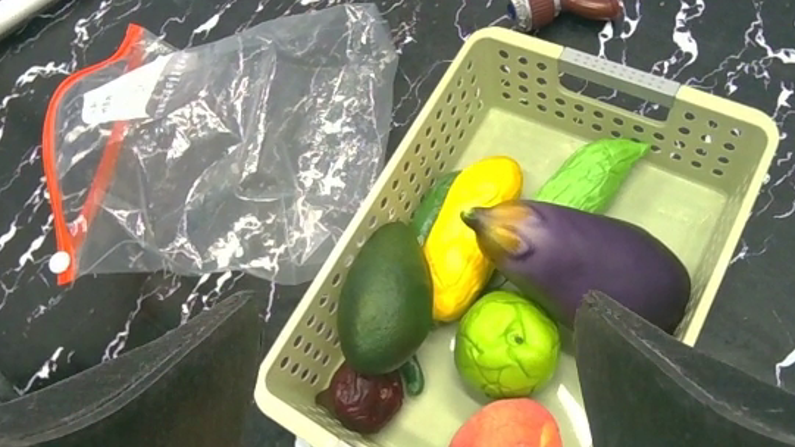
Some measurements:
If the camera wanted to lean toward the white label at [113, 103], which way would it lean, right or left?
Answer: Left.
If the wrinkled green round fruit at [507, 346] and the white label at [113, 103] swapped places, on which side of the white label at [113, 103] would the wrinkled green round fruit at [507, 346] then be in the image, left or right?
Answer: Left.
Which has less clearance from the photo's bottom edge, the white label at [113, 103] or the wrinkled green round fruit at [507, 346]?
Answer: The wrinkled green round fruit.
